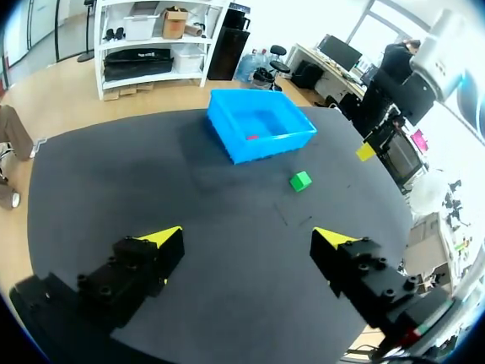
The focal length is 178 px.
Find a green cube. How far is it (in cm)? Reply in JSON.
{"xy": [300, 182], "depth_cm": 35.6}
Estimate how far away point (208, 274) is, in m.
0.21
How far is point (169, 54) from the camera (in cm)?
142.8
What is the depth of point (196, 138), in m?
0.36
